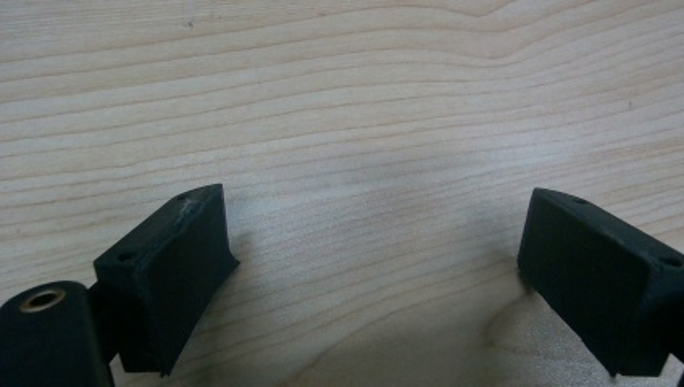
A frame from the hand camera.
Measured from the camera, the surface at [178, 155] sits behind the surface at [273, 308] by 2 cm.
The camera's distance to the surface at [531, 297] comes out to 10 cm.
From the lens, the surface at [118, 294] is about 6 cm away.
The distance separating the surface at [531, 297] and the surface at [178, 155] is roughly 12 cm.
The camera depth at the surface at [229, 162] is 12 cm.
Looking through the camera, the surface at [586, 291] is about 7 cm away.
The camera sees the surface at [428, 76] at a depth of 13 cm.
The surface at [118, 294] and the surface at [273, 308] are 4 cm apart.
